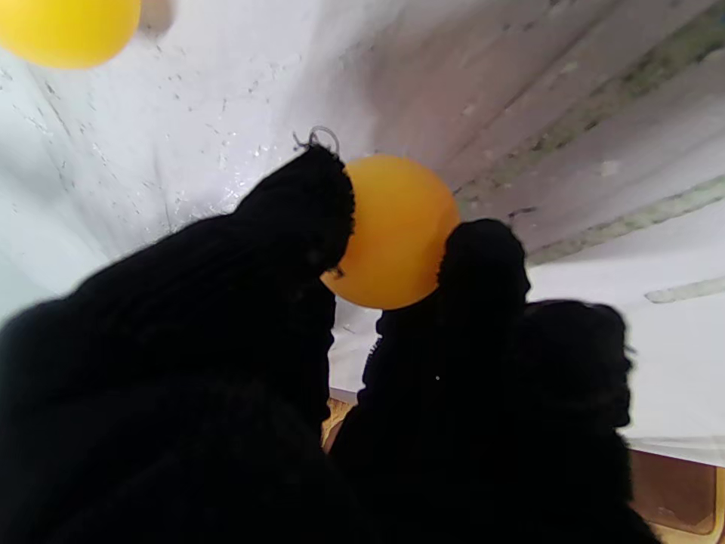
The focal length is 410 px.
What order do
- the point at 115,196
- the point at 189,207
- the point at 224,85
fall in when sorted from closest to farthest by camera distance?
the point at 224,85 < the point at 189,207 < the point at 115,196

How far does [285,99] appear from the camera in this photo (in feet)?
0.437

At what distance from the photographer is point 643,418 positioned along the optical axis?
10.36 inches

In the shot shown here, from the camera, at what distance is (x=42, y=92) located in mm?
177

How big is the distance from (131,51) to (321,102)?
70mm

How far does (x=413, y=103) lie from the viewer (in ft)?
0.388

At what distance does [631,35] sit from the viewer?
86 mm

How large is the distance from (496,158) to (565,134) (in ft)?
0.064

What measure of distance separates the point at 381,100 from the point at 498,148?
37 millimetres

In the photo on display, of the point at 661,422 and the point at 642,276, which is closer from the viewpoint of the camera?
the point at 642,276

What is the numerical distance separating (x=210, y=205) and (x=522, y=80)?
16.2cm

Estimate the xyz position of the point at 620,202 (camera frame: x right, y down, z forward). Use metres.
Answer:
(0.076, -0.020, 0.124)

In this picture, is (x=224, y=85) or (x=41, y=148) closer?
(x=224, y=85)

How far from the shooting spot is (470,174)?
0.135 meters

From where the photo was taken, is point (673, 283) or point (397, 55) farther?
point (673, 283)

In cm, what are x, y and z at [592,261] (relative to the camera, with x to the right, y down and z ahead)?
(8.2, -0.4, 15.1)

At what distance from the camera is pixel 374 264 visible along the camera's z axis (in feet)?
0.363

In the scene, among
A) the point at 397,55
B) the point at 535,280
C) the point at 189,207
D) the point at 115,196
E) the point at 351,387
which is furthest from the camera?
the point at 351,387

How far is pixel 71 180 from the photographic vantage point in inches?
9.74

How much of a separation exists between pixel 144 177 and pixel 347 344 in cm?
20.2

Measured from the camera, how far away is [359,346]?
1.110 ft

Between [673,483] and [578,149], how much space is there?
40.0cm

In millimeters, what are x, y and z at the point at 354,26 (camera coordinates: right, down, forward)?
(-2, -62, 104)
